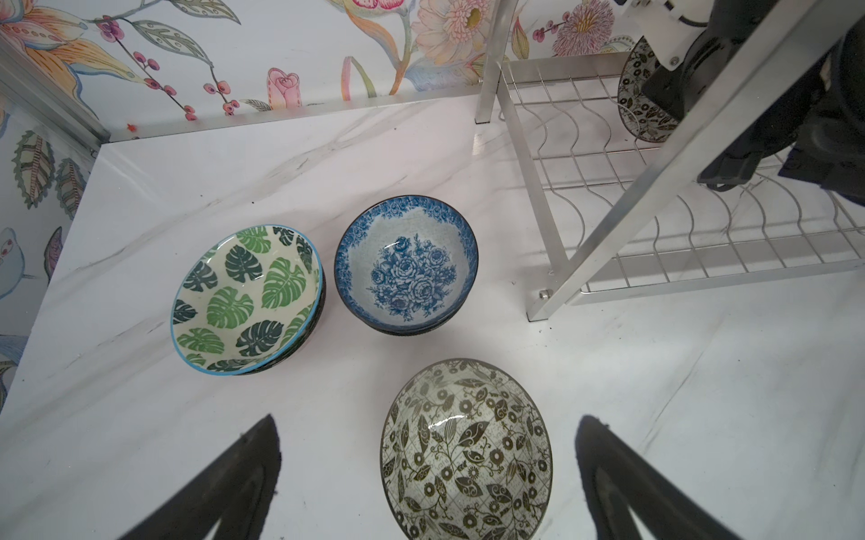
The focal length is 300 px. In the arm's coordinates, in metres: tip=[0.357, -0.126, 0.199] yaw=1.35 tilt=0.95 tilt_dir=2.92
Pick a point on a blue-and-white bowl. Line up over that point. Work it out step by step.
Blue-and-white bowl: pixel (406, 267)
Going straight down, the gripper lands at: (428, 432)
Offset right in the picture ~ -0.021 m
Offset up in the picture ~ 0.133 m
Picture right, in the arm's axes = (cos(yaw), sin(yaw)) = (cos(1.35), sin(1.35)) = (0.219, 0.976)
Picture up, in the arm's axes = (-sin(yaw), cos(yaw)) = (-0.976, 0.219)
Move = offset right * picture right + offset up * picture up = -0.021 * (0.219, 0.976) + 0.133 * (-0.976, 0.219) = (-0.134, 0.009) m
Goal = tip + move = (0.357, -0.126) + (-0.134, 0.009) = (0.223, -0.117) m
Distance to move = sqrt((-0.134)**2 + 0.009**2) = 0.134 m
Lined up before the move (within 0.02 m)? 0.134 >= 0.02, so no
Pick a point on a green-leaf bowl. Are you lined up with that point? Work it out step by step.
Green-leaf bowl: pixel (248, 299)
Going straight down, the gripper lands at: (428, 432)
Offset right in the picture ~ -0.168 m
Offset up in the picture ~ 0.104 m
Picture right, in the arm's axes = (cos(yaw), sin(yaw)) = (cos(1.35), sin(1.35)) = (0.219, 0.976)
Picture up, in the arm's axes = (-sin(yaw), cos(yaw)) = (-0.976, 0.219)
Move = offset right * picture right + offset up * picture up = -0.168 * (0.219, 0.976) + 0.104 * (-0.976, 0.219) = (-0.138, -0.141) m
Goal = tip + move = (0.357, -0.126) + (-0.138, -0.141) = (0.219, -0.267) m
Distance to move = sqrt((-0.138)**2 + (-0.141)**2) = 0.197 m
Lined up (within 0.02 m)? 0.197 >= 0.02, so no
